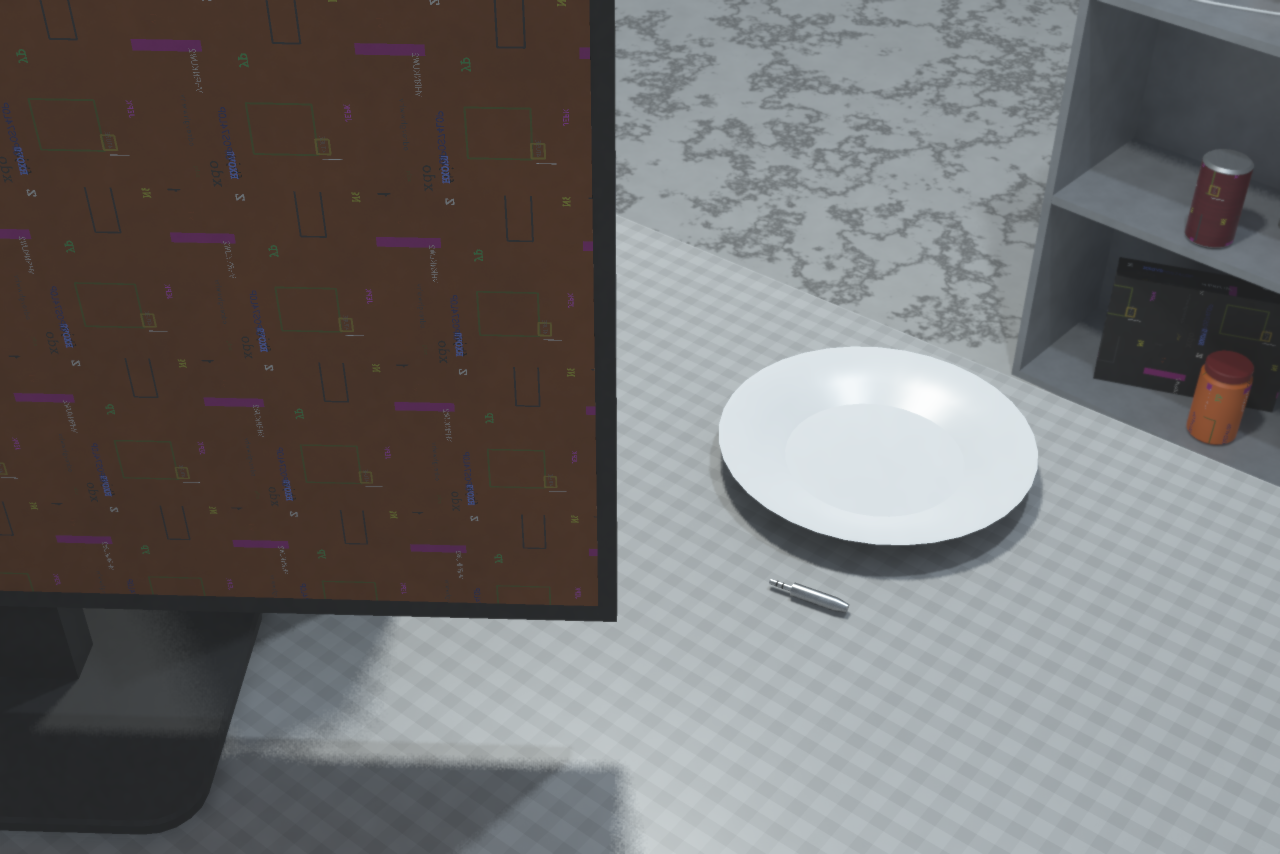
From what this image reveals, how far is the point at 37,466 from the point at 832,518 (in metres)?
0.437

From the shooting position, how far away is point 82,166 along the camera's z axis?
632mm

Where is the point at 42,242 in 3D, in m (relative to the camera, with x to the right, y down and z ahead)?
(-0.244, -0.075, 0.655)

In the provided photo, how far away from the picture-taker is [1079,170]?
7.678ft

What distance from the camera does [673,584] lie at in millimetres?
904

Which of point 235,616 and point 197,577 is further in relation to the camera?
point 235,616

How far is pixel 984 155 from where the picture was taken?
3.070 m

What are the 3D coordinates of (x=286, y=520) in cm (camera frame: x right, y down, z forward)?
(-16.4, 4.3, 74.5)

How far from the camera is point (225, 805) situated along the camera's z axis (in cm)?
78.0

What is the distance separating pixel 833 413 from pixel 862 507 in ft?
0.300

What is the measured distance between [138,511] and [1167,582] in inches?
21.96

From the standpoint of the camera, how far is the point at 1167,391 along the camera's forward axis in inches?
96.59

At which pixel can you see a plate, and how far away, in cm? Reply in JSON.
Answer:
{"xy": [878, 445], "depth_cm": 99.7}

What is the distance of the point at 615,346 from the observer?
0.679 m

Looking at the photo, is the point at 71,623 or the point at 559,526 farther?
the point at 71,623

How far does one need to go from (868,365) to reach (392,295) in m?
0.455

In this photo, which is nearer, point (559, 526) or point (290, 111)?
point (290, 111)

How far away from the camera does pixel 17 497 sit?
2.432ft
